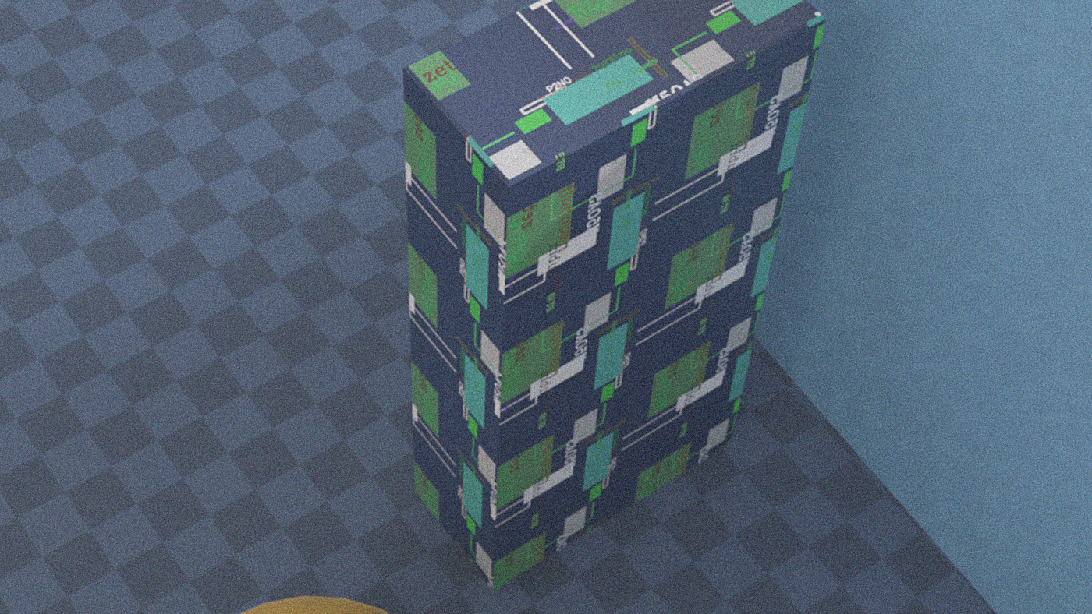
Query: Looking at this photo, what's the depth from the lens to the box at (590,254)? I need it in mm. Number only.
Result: 443
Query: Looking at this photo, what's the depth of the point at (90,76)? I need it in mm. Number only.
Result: 651
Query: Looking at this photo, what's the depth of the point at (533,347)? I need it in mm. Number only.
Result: 459
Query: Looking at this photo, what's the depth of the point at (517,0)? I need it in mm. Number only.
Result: 679
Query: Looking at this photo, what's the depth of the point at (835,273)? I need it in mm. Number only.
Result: 542
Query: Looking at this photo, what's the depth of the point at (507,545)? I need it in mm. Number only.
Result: 531
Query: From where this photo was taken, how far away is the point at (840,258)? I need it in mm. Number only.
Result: 536
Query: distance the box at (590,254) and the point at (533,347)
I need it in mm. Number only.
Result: 29
